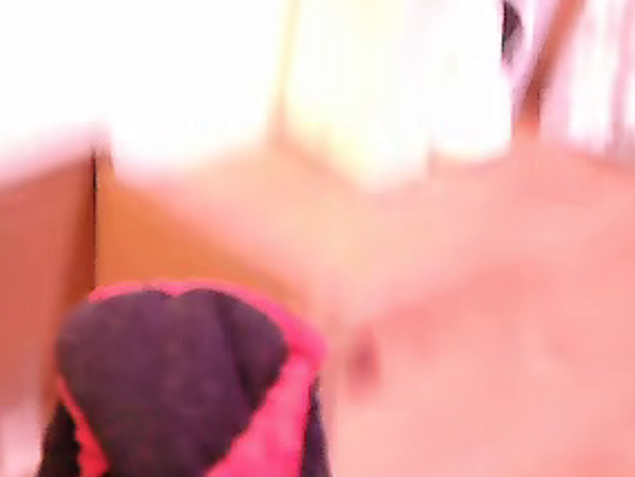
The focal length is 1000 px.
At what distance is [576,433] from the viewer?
55.9cm

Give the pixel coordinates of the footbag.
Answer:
(183,429)

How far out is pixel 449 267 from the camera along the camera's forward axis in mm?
696

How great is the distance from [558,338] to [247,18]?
10.65 inches

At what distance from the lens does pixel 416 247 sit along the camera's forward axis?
0.70 meters

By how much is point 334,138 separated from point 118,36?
17.7 centimetres

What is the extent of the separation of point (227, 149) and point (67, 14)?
15.7 cm

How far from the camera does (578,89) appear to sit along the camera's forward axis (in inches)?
31.38

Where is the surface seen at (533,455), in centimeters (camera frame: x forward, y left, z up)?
(54.1, -11.0, -11.2)

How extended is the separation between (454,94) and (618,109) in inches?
7.87

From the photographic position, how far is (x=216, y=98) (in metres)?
0.62

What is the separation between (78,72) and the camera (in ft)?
1.78

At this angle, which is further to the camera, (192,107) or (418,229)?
(418,229)

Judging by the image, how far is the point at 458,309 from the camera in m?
0.65

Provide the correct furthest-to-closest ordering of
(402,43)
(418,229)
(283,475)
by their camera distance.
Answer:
1. (418,229)
2. (402,43)
3. (283,475)

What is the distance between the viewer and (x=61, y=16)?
521mm

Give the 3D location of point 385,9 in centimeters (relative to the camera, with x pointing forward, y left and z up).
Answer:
(65.5, -4.2, 14.7)

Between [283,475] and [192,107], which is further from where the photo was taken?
[192,107]
